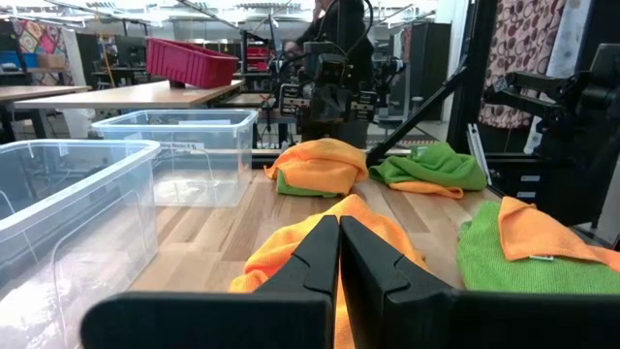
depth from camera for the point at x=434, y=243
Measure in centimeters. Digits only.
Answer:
45.1
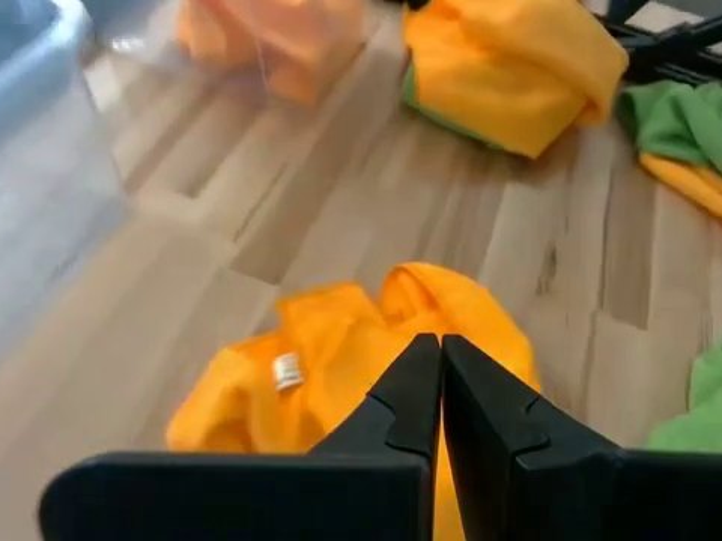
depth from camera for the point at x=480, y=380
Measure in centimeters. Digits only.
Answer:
7.8
